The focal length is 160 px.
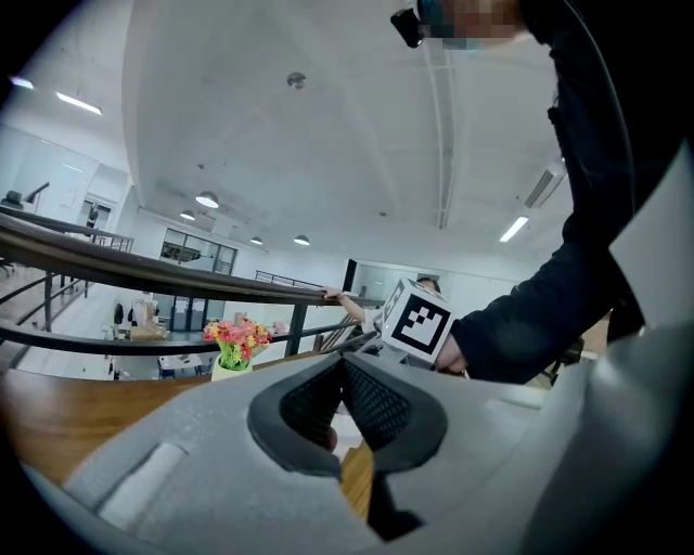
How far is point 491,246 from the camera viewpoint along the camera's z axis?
3791 mm

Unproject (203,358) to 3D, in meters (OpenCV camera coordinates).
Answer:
(-5.092, 2.998, 4.409)

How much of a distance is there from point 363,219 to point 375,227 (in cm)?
49.7

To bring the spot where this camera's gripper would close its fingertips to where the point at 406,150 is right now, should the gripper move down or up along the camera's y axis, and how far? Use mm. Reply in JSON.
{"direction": "up", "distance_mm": 2323}

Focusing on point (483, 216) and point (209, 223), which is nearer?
point (483, 216)

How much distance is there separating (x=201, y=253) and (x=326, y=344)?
673.3 centimetres

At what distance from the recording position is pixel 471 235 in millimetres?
4121

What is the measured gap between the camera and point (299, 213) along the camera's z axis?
582.0 cm

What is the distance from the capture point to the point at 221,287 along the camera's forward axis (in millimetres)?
444

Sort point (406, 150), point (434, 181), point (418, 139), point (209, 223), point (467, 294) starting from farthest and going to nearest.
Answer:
point (209, 223)
point (467, 294)
point (434, 181)
point (406, 150)
point (418, 139)

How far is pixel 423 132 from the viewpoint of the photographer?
1971mm

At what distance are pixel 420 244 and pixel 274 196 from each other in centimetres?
496.2

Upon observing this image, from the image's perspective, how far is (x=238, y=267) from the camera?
7298 millimetres

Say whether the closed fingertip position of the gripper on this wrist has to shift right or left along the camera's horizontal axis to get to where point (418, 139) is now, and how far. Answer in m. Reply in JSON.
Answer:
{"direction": "right", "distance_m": 1.210}

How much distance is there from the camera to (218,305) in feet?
23.875

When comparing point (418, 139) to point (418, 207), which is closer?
point (418, 139)

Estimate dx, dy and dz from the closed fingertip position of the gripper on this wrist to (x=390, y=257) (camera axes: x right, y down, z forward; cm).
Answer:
(150.9, -64.1, 516.3)

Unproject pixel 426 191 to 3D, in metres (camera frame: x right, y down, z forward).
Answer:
(1.931, -1.988, 3.389)

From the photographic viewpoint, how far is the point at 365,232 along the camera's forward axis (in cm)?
569.0

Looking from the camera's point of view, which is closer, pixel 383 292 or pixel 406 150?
pixel 406 150

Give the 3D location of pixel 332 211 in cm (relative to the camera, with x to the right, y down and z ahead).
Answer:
(-44.3, -222.3, 550.4)

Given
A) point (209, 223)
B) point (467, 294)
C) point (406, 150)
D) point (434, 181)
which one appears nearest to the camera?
point (406, 150)

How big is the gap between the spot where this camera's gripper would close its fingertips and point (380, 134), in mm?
3309

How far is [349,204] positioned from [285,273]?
4.353m

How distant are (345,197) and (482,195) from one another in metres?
3.466

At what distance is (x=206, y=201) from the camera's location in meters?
2.628

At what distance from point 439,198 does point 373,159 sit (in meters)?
1.733
